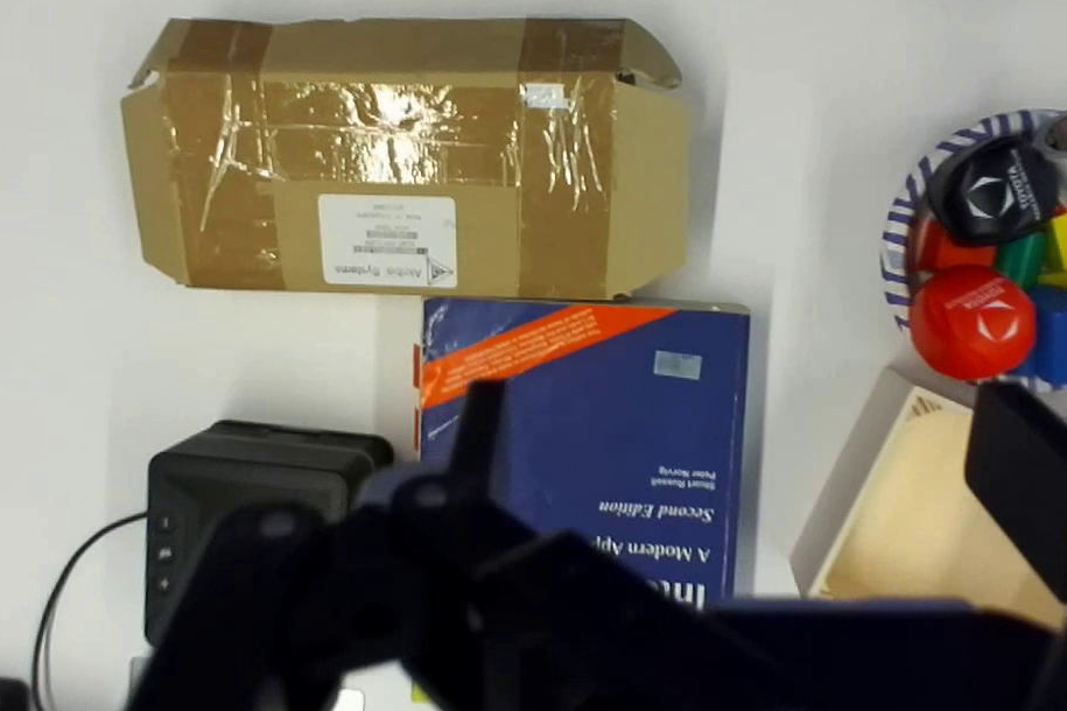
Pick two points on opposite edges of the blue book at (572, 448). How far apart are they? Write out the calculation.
Real size: about 18.7 cm
Edges: (420, 439), (741, 459)
Size in the image = sqrt((741 - 420)^2 + (459 - 439)^2) = 322 px
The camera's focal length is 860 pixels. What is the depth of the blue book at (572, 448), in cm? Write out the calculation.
Distance from the camera = focal length * real size / size in the image = 860 * 18.7 / 322 = 49.9 cm
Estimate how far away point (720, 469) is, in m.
0.484
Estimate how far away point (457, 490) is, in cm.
11.8
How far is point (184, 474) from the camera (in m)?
0.500
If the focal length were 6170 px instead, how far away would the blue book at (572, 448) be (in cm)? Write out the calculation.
Distance from the camera = focal length * real size / size in the image = 6170 * 18.7 / 322 = 358.3 cm
